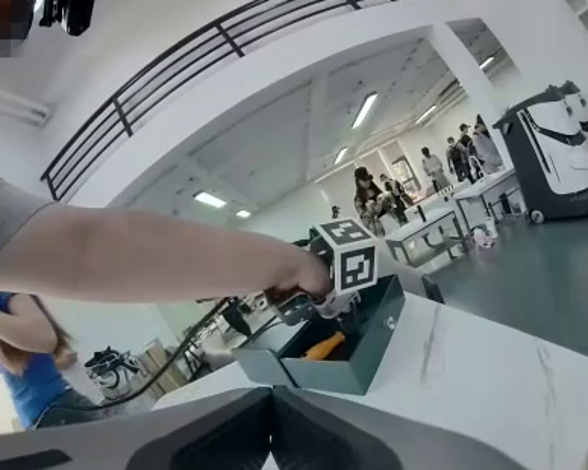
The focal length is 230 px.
which is nearer, the point at 170,382 or the point at 255,281 Answer: point at 255,281
distance from camera to the point at 117,114 (m)? No need to be exact. Just the number. Answer: 2.2
Depth reading at the point at 438,270 (m)? No need to be exact. Just the number. Answer: 2.2
